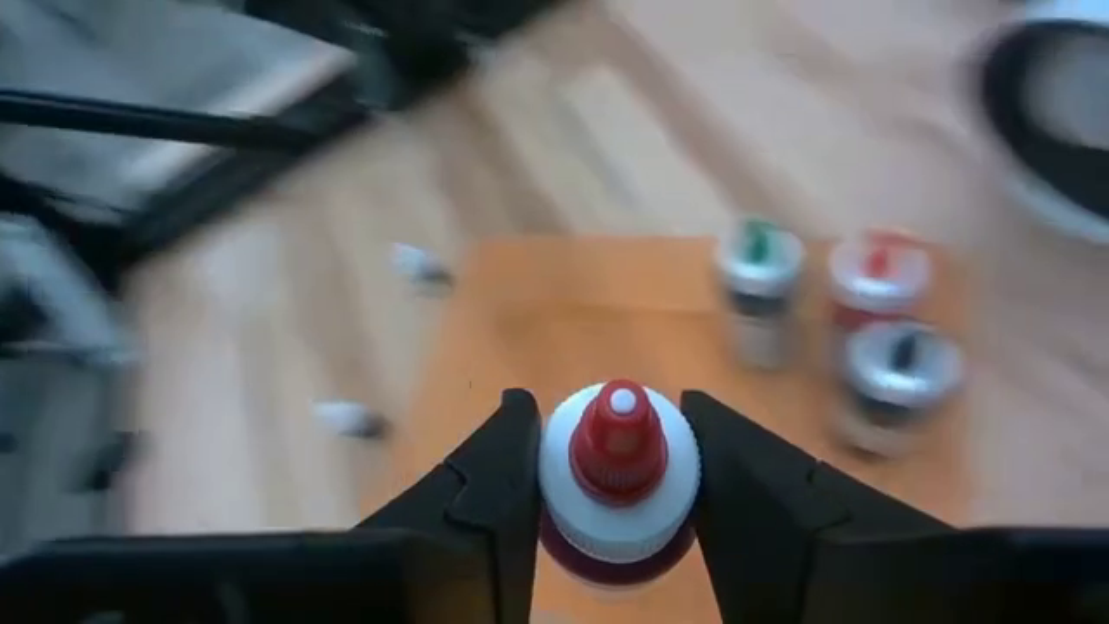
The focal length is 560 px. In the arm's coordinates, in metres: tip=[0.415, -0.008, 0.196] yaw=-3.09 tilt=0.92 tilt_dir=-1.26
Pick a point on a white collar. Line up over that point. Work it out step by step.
White collar: pixel (621, 524)
Spot straight below the gripper: (610, 410)
Error right in the picture: about 0.004 m
Error up in the picture: about -0.023 m
Picture right, in the arm's axes = (cos(yaw), sin(yaw)) = (cos(-3.09), sin(-3.09)) = (-0.999, -0.052)
Picture up, in the arm's axes = (-sin(yaw), cos(yaw)) = (0.052, -0.999)
Move = error right * picture right + error up * picture up = 0.004 * (-0.999, -0.052) + (-0.023) * (0.052, -0.999) = (-0.005, 0.023) m
Goal = tip + move = (0.415, -0.008) + (-0.005, 0.023) = (0.410, 0.015) m
Length of the move = sqrt((-0.005)^2 + 0.023^2) = 0.024 m
Already lined up (within 0.02 m)? 0.024 >= 0.02, so no
